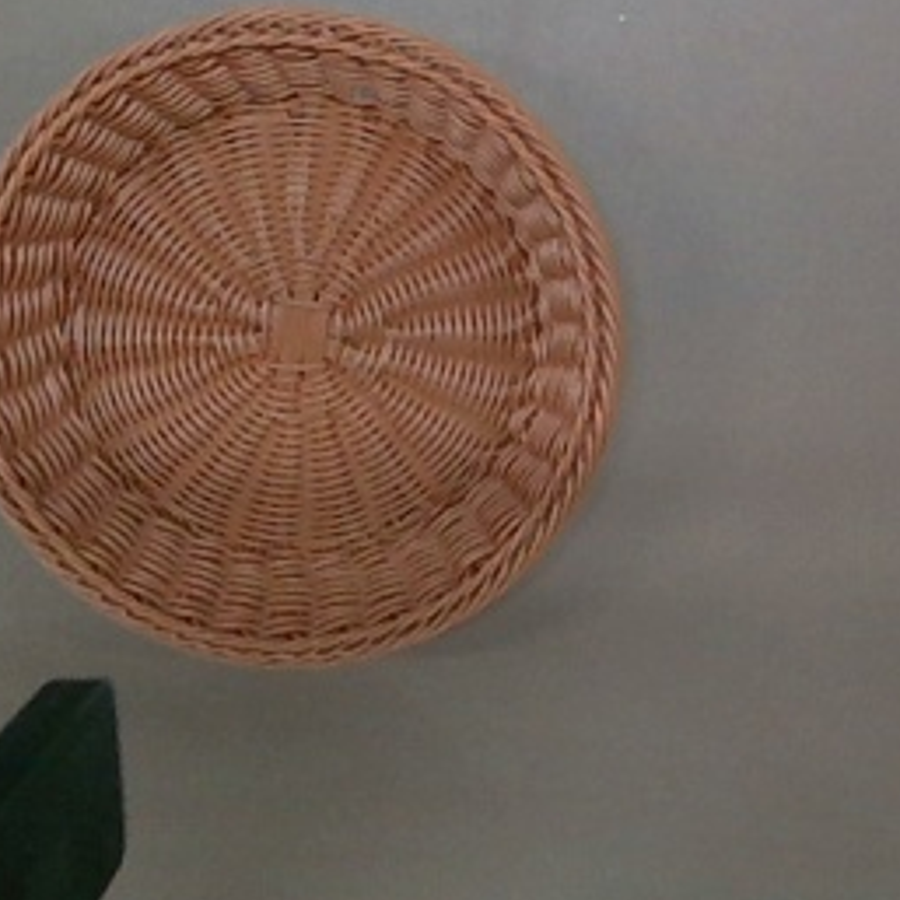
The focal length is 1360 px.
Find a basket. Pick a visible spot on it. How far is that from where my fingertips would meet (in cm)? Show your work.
Where the fingertips would meet: at (528, 705), depth ≈ 16.3 cm
Basket: at (288, 306), depth ≈ 63.8 cm
Forward = object depth - fingertip depth = 63.8 - 16.3 = 47.5 cm
Right of the fingertips ≈ -14.7 cm
Down from the fingertips ≈ -3.6 cm
Distance = √(forward² + right² + down²) = √(47.5² + (-14.7)² + (-3.6)²) = 49.9 cm
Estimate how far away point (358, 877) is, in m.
0.68
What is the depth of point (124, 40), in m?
0.63
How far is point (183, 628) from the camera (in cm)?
60.6
